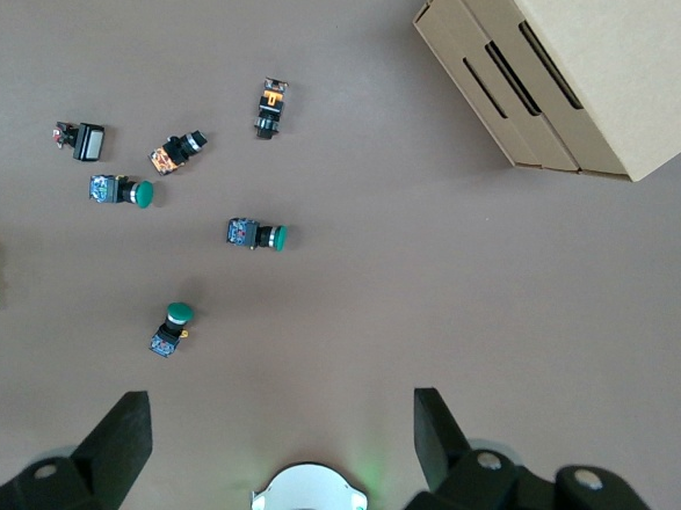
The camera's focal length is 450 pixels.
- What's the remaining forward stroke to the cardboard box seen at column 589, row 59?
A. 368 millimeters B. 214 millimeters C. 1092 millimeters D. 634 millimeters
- B
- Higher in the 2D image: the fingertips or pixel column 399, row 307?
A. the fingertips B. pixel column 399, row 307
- B
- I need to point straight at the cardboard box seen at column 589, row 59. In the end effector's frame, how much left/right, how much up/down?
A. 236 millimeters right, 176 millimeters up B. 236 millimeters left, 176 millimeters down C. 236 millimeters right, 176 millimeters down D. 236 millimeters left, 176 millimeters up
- A
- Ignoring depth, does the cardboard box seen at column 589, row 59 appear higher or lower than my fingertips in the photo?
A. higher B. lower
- A
